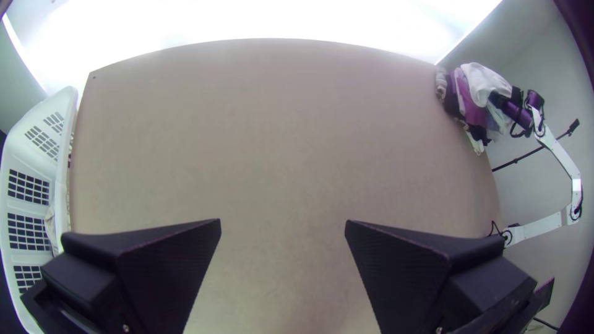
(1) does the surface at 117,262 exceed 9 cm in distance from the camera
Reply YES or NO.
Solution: NO
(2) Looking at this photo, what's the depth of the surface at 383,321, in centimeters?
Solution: 6.6 cm
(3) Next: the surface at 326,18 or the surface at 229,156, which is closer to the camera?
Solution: The surface at 229,156
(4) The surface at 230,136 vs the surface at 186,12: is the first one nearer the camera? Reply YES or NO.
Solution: YES
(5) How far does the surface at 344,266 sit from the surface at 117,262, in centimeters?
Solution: 32.6 cm
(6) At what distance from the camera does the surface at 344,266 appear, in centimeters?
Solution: 30.4 cm
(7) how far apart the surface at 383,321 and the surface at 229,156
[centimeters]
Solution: 29.3 cm
